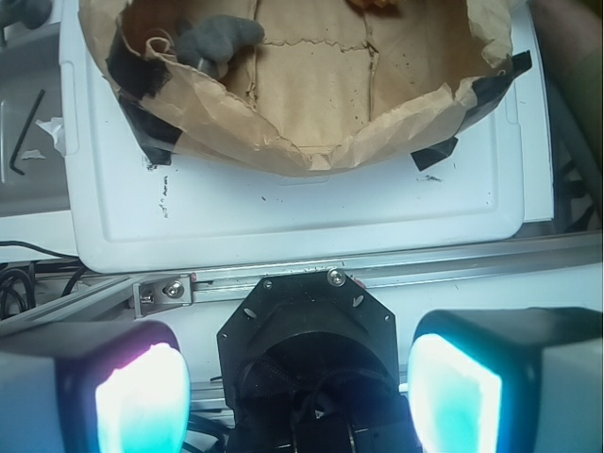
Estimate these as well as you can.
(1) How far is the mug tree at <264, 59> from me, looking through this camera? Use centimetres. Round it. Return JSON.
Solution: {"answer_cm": null}
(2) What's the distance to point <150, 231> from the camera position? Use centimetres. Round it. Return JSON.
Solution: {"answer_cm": 27}
